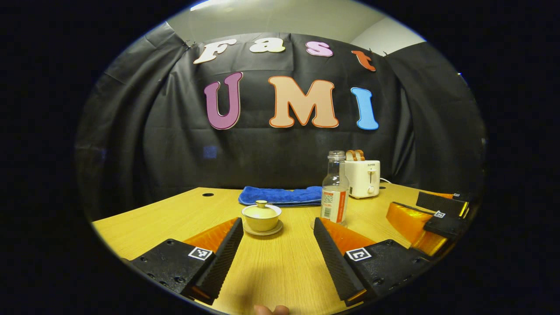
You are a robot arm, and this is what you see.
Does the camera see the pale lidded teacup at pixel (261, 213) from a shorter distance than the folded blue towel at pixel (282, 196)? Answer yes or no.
Yes.
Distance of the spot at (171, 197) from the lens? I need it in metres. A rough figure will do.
Its depth is about 0.44 m.
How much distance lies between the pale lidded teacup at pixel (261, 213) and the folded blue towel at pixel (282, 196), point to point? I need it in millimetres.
Best guess: 200 mm.
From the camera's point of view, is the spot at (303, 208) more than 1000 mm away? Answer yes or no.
No.
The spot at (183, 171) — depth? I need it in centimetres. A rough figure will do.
64 cm.
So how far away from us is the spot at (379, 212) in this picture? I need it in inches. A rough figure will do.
12 in from the camera.
